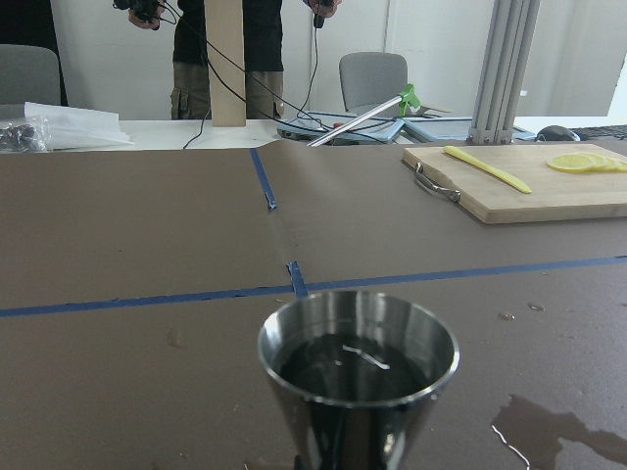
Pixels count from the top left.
Prompt: am i right that the spot at 443,153 is further from camera than the spot at 259,218
(Y/N)
Response: Y

Prompt: Based on this photo, what's the distance between the spot at 2,159 and the spot at 259,218? A rough figure will do.
Response: Approximately 41 cm

Prompt: Tell me the distance between the spot at 188,45 and the spot at 281,266. A rough figure will do.
Response: Approximately 136 cm

Prompt: Camera-to-spot at 299,376 range? A rough figure will do.
Response: Approximately 19 cm

Prompt: Relative to the camera, is the spot at 574,338 farther off than the spot at 188,45? (Y/N)
Response: N

Prompt: Which of these is closer to the viewer: the spot at 2,159 or the spot at 281,266?
Response: The spot at 281,266

Prompt: What's the as-the-crow-flies distance from the spot at 299,376 to the spot at 574,338? A rough figure will do.
Response: Approximately 22 cm

